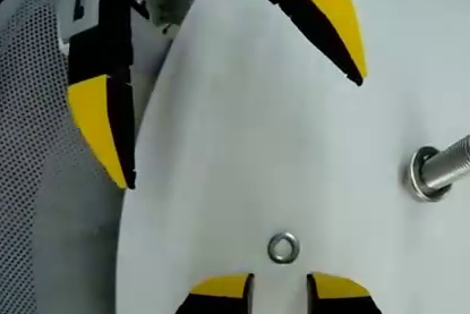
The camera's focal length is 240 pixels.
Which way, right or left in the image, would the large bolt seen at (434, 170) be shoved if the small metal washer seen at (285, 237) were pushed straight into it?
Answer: right
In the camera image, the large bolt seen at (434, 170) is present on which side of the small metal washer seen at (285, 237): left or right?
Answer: right
